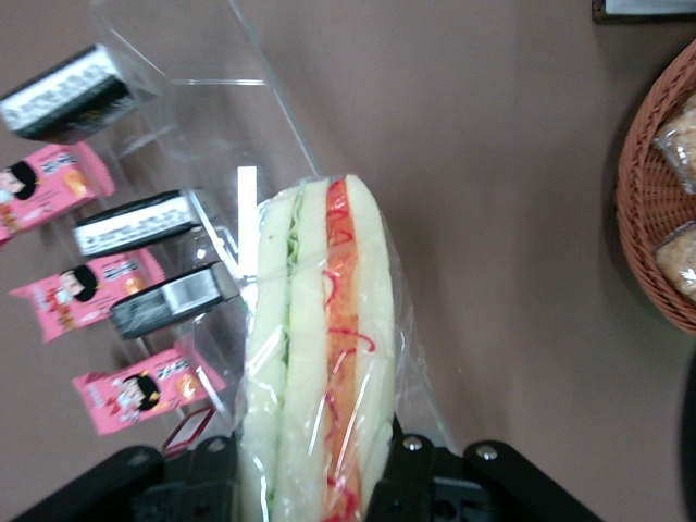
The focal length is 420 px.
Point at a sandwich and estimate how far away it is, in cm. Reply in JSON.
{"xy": [315, 437], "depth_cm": 11.4}
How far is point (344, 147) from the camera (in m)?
0.390
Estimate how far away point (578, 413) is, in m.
0.421
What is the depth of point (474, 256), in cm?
40.1
